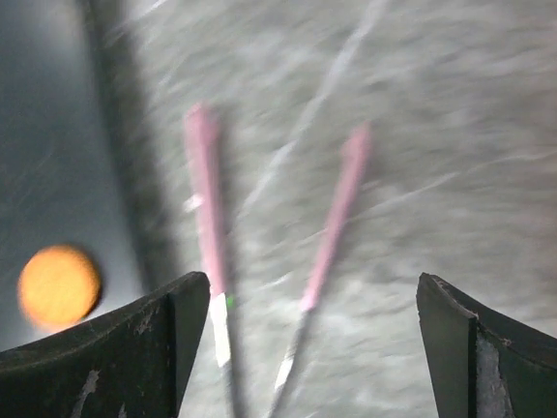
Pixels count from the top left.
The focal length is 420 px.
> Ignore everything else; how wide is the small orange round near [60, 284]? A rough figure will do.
0.05 metres
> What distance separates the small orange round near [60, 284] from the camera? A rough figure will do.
0.23 metres
